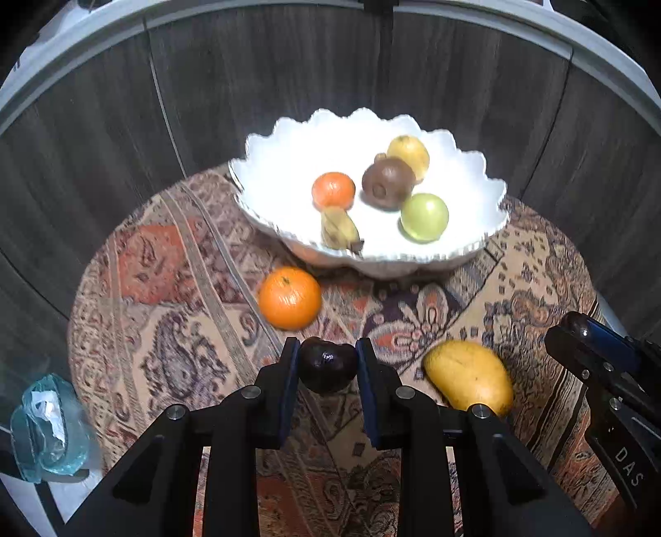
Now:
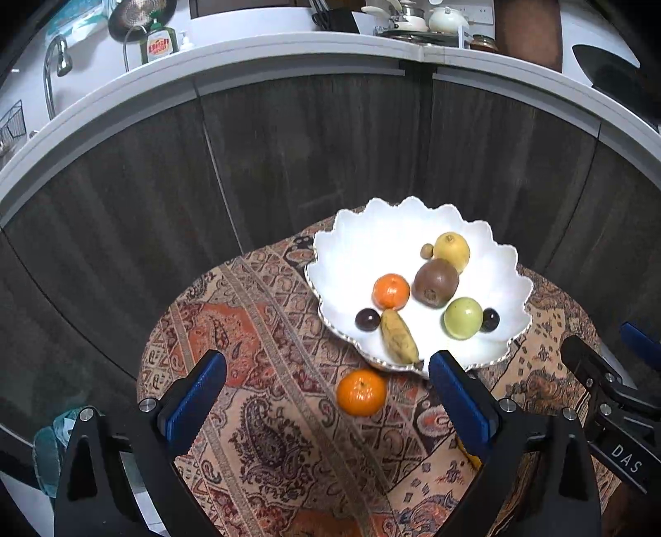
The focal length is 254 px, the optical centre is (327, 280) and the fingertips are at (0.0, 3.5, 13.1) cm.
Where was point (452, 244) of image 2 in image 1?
[408, 144]
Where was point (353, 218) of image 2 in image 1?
[294, 126]
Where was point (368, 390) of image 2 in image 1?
[294, 290]
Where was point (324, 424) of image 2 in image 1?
[245, 342]
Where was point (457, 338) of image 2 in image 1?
[418, 240]
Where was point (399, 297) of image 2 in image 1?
[342, 193]
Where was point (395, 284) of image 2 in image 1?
[336, 179]
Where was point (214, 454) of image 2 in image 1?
[125, 385]
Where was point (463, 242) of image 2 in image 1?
[421, 145]
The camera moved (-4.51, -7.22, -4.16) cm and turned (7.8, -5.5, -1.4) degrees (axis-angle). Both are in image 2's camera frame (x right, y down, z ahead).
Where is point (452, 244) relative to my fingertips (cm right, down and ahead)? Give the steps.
In image 1: (408, 144)
Lens distortion: too large to triangulate
Depth by eye: about 30.3 cm
Right of the camera: about 16.5 cm
Down from the camera: about -4.7 cm
Offset = (right, down, depth) - fingertips = (16.5, -4.7, 30.3) - (0.0, 3.5, 13.1) = (16.5, -8.2, 17.2) cm
Would the fingertips close on that exact spot? no
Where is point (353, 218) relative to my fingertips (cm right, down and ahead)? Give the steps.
In image 1: (294, 126)
Lens distortion: too large to triangulate
Depth by eye: about 36.0 cm
Right of the camera: about 3.7 cm
Down from the camera: about -9.0 cm
Offset = (right, down, depth) - fingertips = (3.7, -9.0, 36.0) - (0.0, 3.5, 13.1) = (3.7, -12.5, 22.9) cm
Would the fingertips close on that exact spot? no
